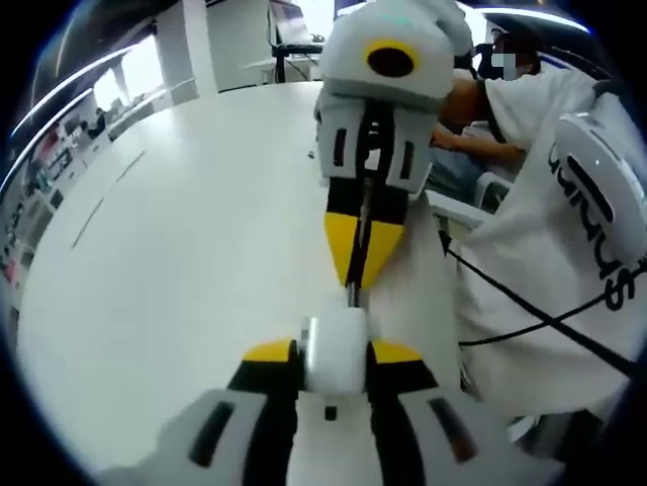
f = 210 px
Work out how far the spot at pixel x=338, y=315 is from the camera's viewpoint. (Unit: centimetres) Just the number. Answer: 10
Please report the distance between the lens and the spot at pixel x=478, y=151. (Unit: centimetres) Just the number. Answer: 59
Estimate the distance between the camera and the spot at pixel x=335, y=228. (Unit: centimetres) Just the number. Answer: 13
Is the spot at pixel x=221, y=387 more distant from the camera than 6 cm? Answer: yes
